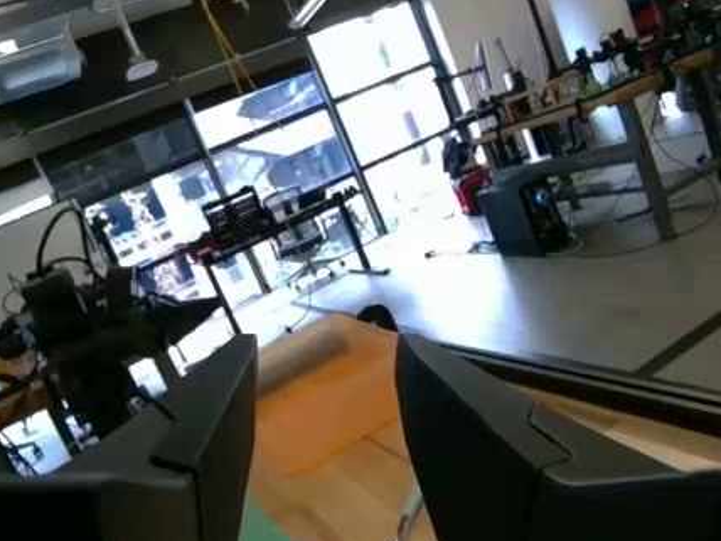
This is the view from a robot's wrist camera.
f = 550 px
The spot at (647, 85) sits 301.1 centimeters from the camera.
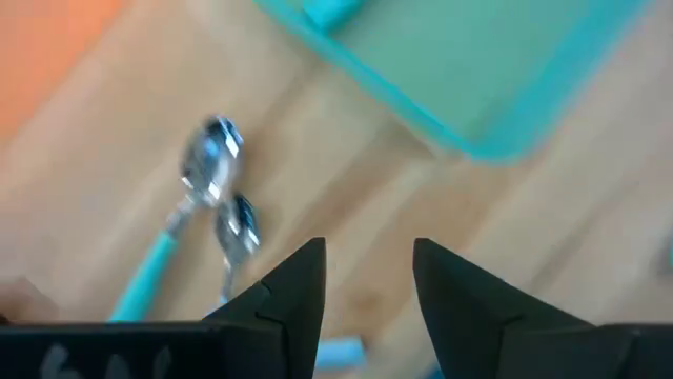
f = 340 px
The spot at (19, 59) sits 22.1 centimeters from the camera.
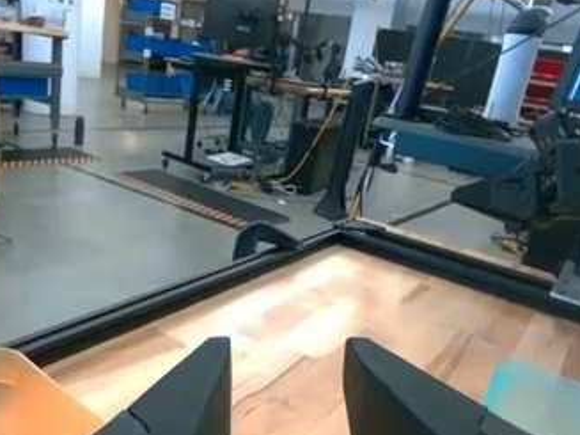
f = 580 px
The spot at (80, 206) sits 350.9 centimeters from the camera.
